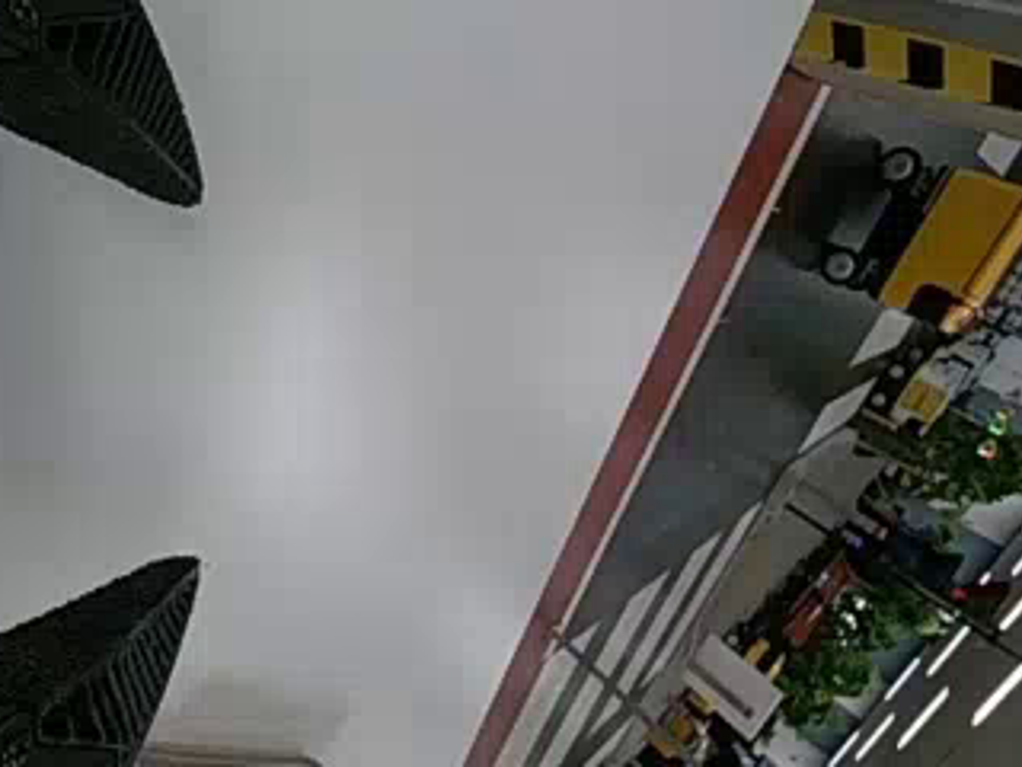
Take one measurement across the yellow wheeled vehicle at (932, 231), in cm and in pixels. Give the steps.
Physical size ≈ 68.8 cm
Edge pixels: (899, 307), (960, 170)
Size in pixels = √((960 - 899)² + (307 - 170)²) = 150 px
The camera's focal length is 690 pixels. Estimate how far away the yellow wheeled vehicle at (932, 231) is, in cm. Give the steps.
Depth = focal length · physical size / size in pixels = 690 · 68.8 / 150 = 316.5 cm
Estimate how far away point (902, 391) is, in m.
7.37
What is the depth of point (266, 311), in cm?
25.4
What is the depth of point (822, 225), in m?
3.35
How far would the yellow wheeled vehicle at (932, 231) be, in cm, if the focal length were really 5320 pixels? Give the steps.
Depth = focal length · physical size / size in pixels = 5320 · 68.8 / 150 = 2440.1 cm
